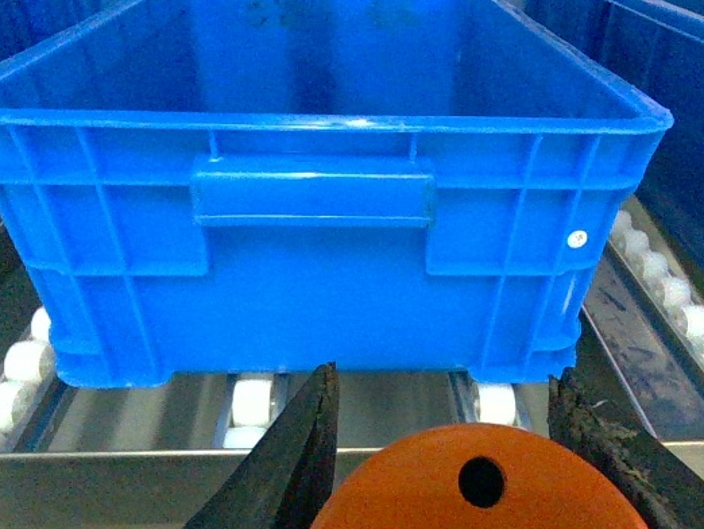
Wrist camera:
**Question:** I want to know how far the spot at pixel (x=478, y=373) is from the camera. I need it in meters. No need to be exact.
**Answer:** It's roughly 0.31 meters from the lens.

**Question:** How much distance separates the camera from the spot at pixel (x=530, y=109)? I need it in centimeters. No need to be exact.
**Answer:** Maybe 39 centimeters.

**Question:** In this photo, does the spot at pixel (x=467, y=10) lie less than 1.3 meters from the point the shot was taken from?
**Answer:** Yep.

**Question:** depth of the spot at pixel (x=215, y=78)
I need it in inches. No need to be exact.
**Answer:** Roughly 24 inches.

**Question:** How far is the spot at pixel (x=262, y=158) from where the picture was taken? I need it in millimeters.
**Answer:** Somewhere near 232 millimeters.

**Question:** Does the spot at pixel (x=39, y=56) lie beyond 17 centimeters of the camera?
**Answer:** Yep.

